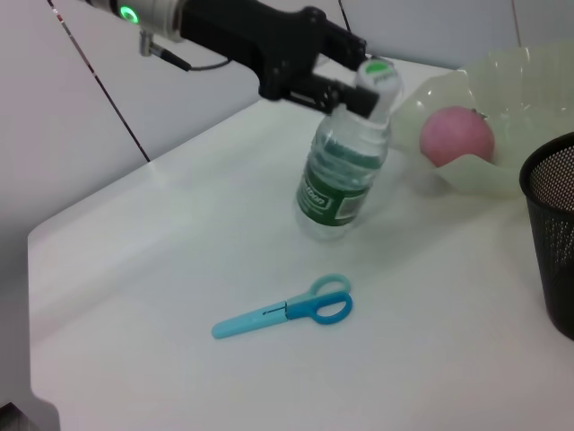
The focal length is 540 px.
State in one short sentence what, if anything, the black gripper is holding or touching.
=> The gripper is around the neck of a clear plastic bottle with a green label.
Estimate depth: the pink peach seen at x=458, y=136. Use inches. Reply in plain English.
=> Maybe 18.5 in.
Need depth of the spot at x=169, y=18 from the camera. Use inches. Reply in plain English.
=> About 14.9 in from the camera.
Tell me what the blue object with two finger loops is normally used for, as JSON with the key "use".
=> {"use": "cutting paper and other thin materials"}
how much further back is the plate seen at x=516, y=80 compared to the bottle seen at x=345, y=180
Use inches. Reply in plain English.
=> The plate seen at x=516, y=80 is farther by 5.5 in.
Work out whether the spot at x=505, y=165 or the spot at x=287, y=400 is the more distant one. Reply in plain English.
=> The spot at x=505, y=165, it's more distant.
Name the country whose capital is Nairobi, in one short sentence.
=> Nairobi is the capital of Kenya.
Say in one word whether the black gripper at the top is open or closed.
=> Open
